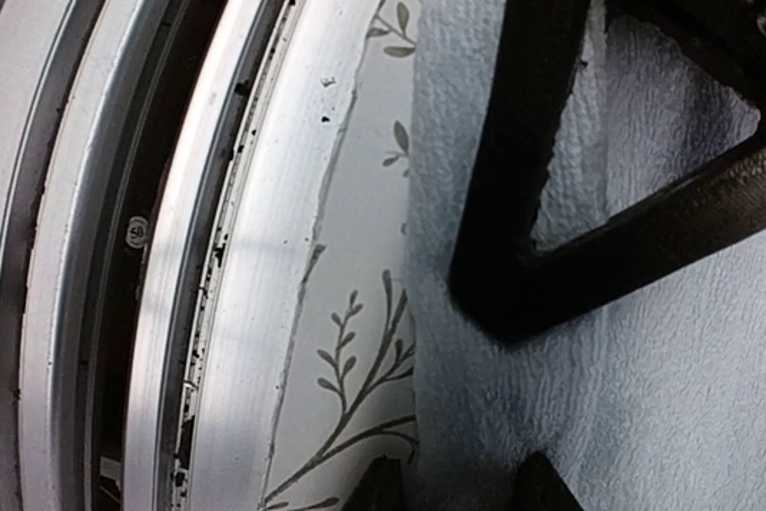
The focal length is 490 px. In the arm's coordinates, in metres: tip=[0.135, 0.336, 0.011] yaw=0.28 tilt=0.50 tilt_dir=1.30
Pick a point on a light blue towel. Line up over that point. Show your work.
Light blue towel: pixel (718, 414)
Where the gripper would land: (458, 475)
Offset right in the picture: about 0.066 m
Offset up in the picture: about 0.003 m
Picture right, in the arm's axes = (cos(yaw), sin(yaw)) = (cos(0.28), sin(0.28)) = (0.961, 0.276)
Picture up, in the arm's axes = (-sin(yaw), cos(yaw)) = (-0.276, 0.961)
Move = offset right * picture right + offset up * picture up = 0.066 * (0.961, 0.276) + 0.003 * (-0.276, 0.961) = (0.063, 0.021) m
Target = tip + move = (0.135, 0.336) + (0.063, 0.021) = (0.198, 0.357) m
Distance to move = sqrt(0.063^2 + 0.021^2) = 0.066 m
Lined up to begin with (within 0.02 m)? 0.066 >= 0.02, so no
